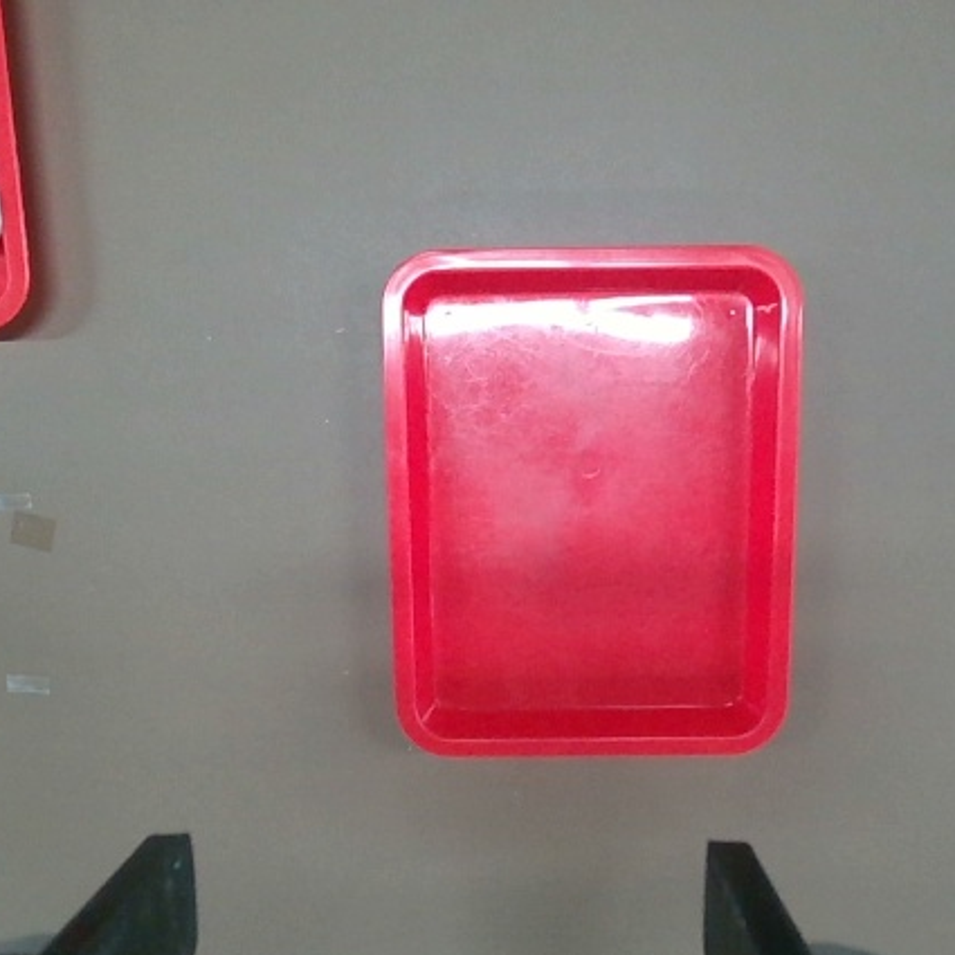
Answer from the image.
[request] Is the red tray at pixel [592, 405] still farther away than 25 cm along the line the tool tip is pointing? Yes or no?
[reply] yes
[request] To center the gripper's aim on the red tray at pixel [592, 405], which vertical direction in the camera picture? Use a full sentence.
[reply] For pointing at the red tray at pixel [592, 405], the required shift in the wrist image is up.
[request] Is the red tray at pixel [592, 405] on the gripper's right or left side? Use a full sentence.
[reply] Relative to the gripper, the red tray at pixel [592, 405] is on the right.
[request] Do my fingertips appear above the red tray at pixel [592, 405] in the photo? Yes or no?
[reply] No.
